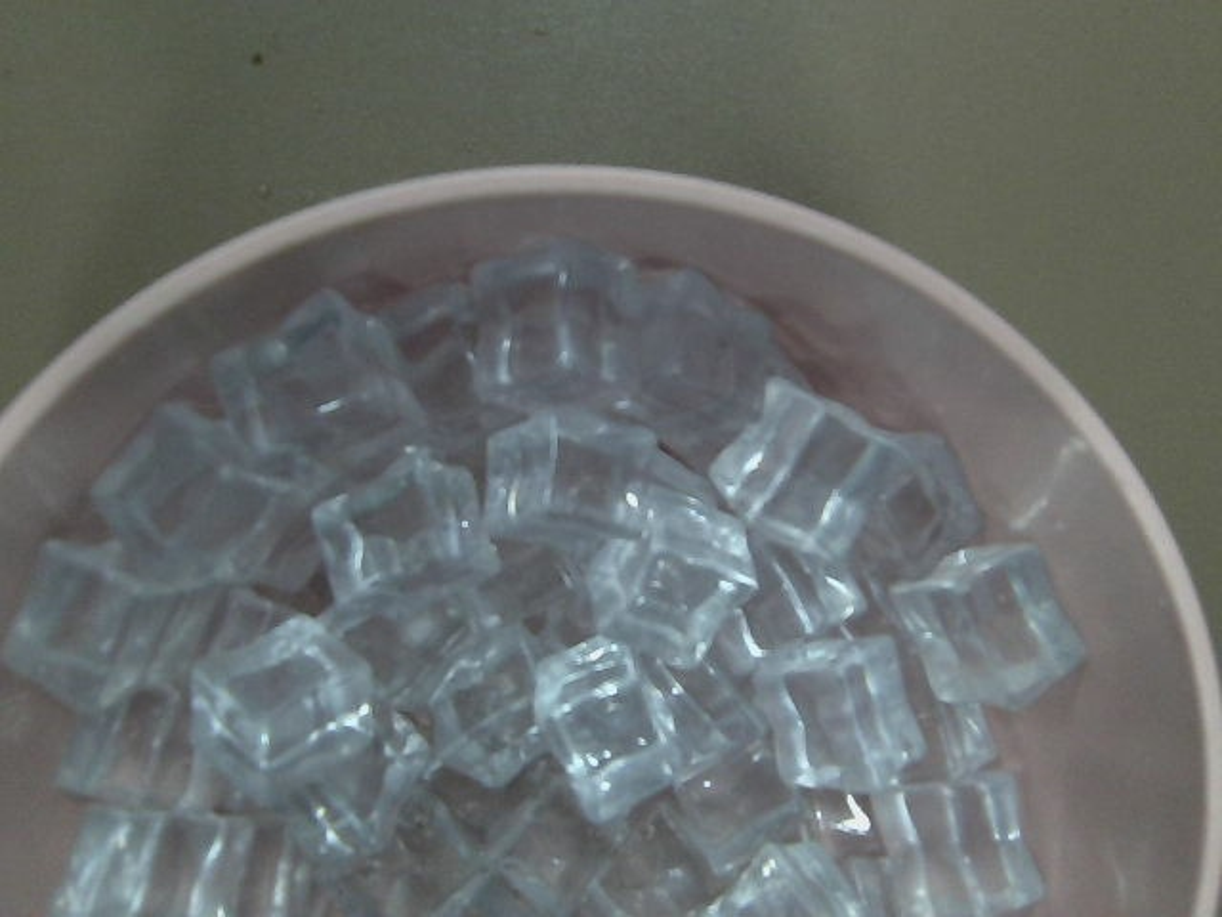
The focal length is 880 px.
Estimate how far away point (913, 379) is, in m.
0.15
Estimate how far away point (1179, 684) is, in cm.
13.8
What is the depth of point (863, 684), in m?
0.17
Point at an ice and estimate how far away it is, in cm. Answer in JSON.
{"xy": [990, 631], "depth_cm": 16.0}
